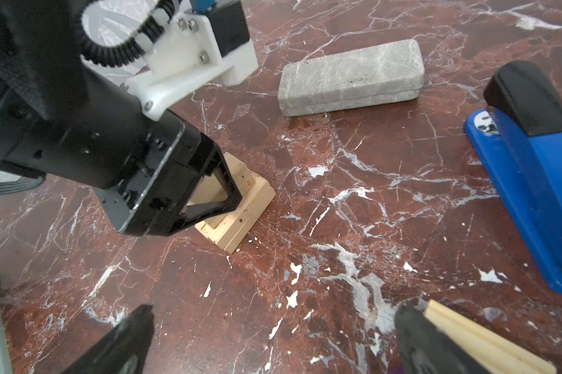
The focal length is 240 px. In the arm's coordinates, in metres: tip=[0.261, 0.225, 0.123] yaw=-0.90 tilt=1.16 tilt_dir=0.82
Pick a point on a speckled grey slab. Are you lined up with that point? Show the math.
Speckled grey slab: pixel (361, 77)
Going straight down, the gripper lands at: (319, 348)
Gap right in the image ~ 0.084 m
Gap up in the image ~ 0.231 m
Image right, in the arm's axes = (cos(yaw), sin(yaw)) = (cos(-0.90), sin(-0.90)) = (0.622, -0.783)
Image up, in the arm's axes = (-sin(yaw), cos(yaw)) = (0.783, 0.622)
Move = gap right * image right + gap up * image up = 0.084 * (0.622, -0.783) + 0.231 * (0.783, 0.622) = (0.233, 0.078) m
Target = tip + move = (0.261, 0.225) + (0.233, 0.078) = (0.494, 0.303) m
Length of the move = sqrt(0.233**2 + 0.078**2) = 0.246 m
Lined up (within 0.02 m)? 0.246 >= 0.02, so no
